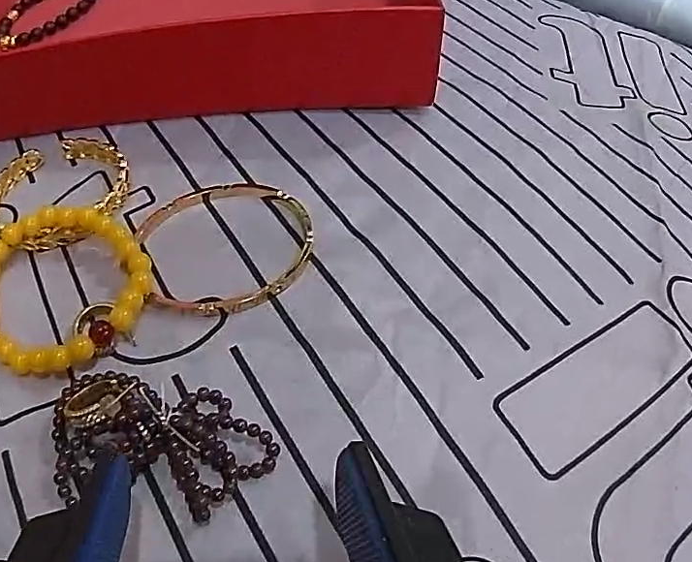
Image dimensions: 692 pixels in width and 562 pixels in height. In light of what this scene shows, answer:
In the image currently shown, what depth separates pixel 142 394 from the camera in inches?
5.85

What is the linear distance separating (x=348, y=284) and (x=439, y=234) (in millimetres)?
39

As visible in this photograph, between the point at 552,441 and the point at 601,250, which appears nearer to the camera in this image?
the point at 552,441

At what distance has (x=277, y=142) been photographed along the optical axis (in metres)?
0.233

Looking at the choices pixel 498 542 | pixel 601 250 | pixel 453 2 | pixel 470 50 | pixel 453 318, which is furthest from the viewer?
pixel 453 2

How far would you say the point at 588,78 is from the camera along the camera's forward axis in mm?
287

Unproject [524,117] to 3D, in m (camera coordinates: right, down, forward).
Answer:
(0.082, -0.072, 0.254)

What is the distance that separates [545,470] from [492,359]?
1.44 inches

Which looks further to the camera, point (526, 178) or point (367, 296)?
point (526, 178)

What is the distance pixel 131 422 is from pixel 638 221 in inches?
7.64

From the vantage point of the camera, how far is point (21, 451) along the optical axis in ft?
0.478

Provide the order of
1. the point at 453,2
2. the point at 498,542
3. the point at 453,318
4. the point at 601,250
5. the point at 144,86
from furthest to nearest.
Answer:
the point at 453,2, the point at 144,86, the point at 601,250, the point at 453,318, the point at 498,542

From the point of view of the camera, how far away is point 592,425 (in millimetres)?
160

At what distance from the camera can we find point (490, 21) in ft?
1.041

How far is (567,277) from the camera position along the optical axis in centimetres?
19.5

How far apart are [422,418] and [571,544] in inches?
2.12

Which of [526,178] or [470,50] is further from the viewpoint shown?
[470,50]

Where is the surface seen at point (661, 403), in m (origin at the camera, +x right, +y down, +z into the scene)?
(0.099, 0.035, 0.165)

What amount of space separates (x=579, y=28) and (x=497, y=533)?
296 millimetres

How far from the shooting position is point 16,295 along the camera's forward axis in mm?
181

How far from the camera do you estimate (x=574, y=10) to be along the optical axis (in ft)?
1.096

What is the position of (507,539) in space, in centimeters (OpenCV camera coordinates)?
(4.3, 6.4, 13.9)

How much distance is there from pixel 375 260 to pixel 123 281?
8.2 cm
